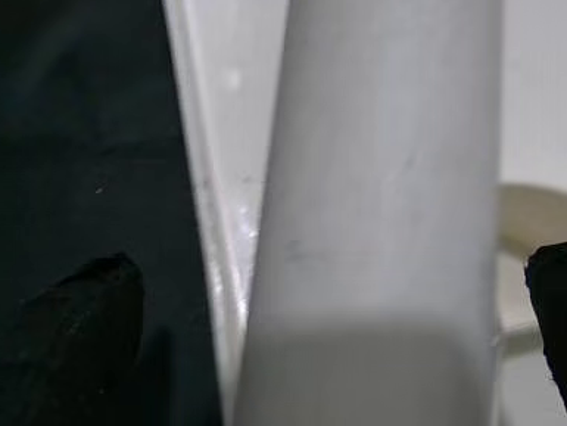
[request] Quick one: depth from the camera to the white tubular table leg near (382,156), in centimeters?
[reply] I'd estimate 10.0 cm.
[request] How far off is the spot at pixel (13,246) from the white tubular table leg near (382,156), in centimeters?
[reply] Best guess: 10.7 cm.
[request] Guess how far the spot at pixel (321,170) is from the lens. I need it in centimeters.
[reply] Looks like 10.2 cm.
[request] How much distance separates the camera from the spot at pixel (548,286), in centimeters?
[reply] Its depth is about 9.5 cm.
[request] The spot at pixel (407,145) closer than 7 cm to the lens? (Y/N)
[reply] N.
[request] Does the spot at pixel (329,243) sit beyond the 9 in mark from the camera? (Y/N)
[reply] N.
